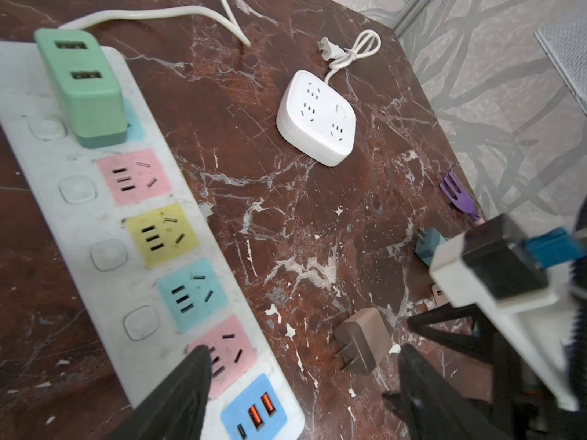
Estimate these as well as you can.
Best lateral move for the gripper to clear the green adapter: right.
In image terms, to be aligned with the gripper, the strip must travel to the right.
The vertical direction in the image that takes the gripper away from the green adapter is down.
